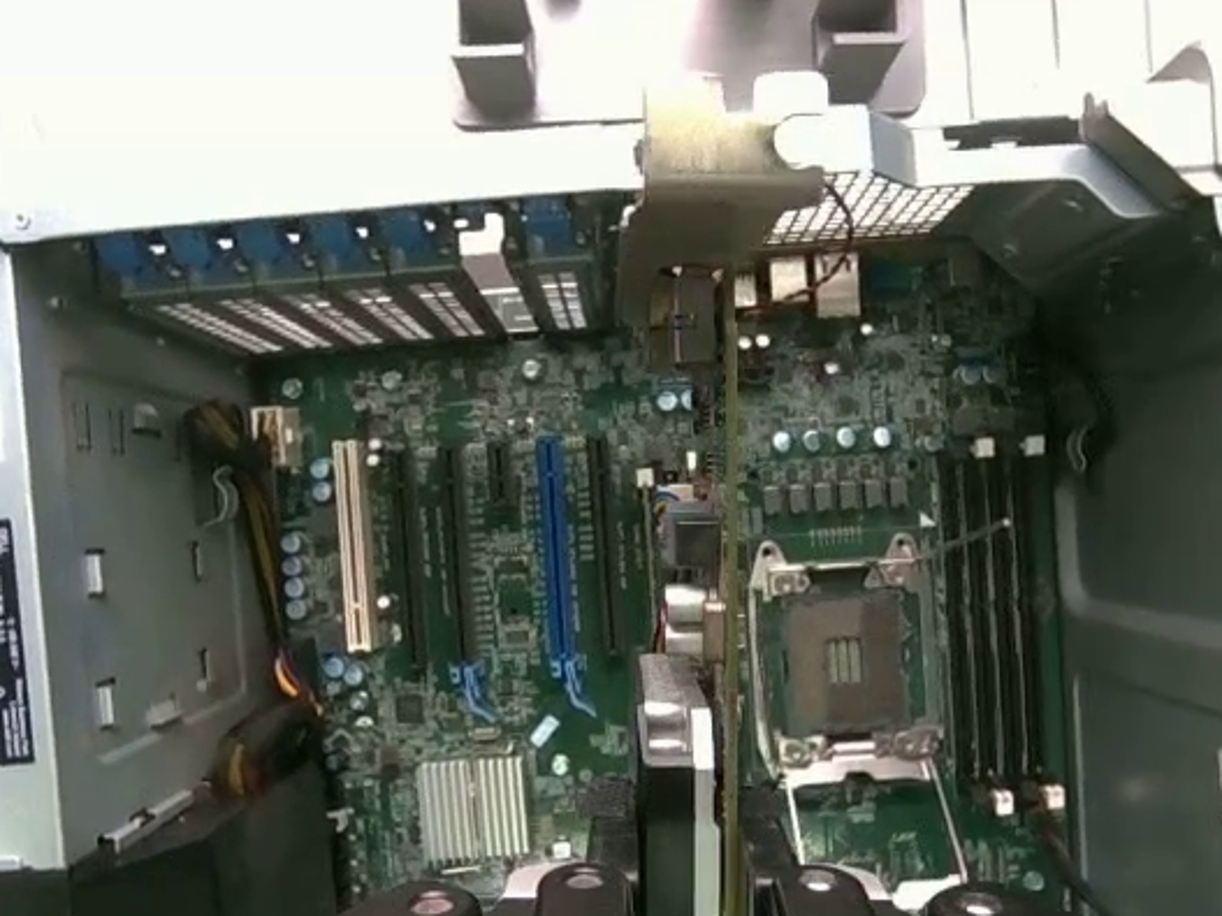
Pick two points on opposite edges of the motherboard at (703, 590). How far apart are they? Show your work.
Physical size ≈ 31.6 cm
Endpoints: (287, 617), (1051, 568)
Size in pixels = √((1051 - 287)² + (617 - 568)²) = 766 px
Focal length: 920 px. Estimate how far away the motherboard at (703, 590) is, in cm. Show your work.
Depth = focal length × physical size / size in pixels = 920 × 31.6 / 766 = 38.0 cm
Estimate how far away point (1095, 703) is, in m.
0.358
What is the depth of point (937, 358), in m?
0.378
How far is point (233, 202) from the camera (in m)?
0.229
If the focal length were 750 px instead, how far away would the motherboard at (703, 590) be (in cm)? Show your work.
Depth = focal length × physical size / size in pixels = 750 × 31.6 / 766 = 30.9 cm
